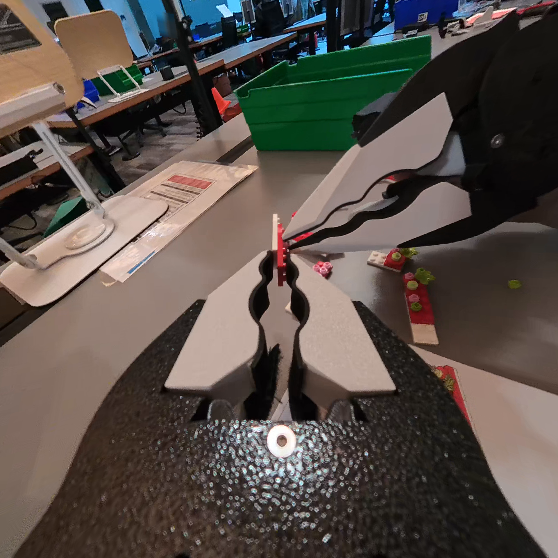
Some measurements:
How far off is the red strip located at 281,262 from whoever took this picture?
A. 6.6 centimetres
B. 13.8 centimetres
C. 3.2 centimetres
B.

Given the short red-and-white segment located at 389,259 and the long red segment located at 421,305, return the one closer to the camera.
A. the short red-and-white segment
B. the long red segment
B.

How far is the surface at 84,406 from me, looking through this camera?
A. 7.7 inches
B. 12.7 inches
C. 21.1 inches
A.

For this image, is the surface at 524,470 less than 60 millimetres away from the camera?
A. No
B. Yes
A.

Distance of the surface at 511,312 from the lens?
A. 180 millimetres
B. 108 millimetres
A.

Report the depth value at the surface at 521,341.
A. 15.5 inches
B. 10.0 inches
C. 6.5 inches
C.

